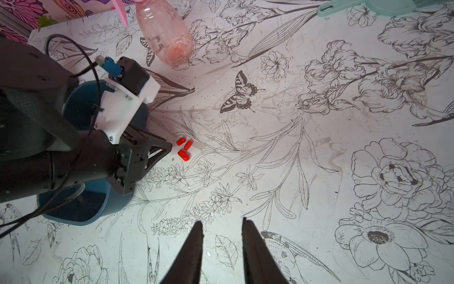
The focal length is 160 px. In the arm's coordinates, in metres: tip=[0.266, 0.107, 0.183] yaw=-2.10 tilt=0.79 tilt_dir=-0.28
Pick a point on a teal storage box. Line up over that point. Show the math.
Teal storage box: pixel (80, 211)
Going straight down, the gripper lands at: (250, 206)
Gap right in the image ≈ -0.311 m
Gap up in the image ≈ -0.014 m
Image right, in the arm's axes = (cos(yaw), sin(yaw)) = (cos(-2.10), sin(-2.10)) = (-0.505, -0.863)
Image up, in the arm's axes = (-sin(yaw), cos(yaw)) = (0.863, -0.505)
Move = gap right × image right + gap up × image up = -0.311 × (-0.505, -0.863) + (-0.014) × (0.863, -0.505) = (0.145, 0.275) m
Target = tip + move = (0.266, 0.107) + (0.145, 0.275) = (0.411, 0.382) m
Length of the move = √(0.145² + 0.275²) = 0.311 m
Lined up already (within 0.02 m)? 0.311 ≥ 0.02, so no
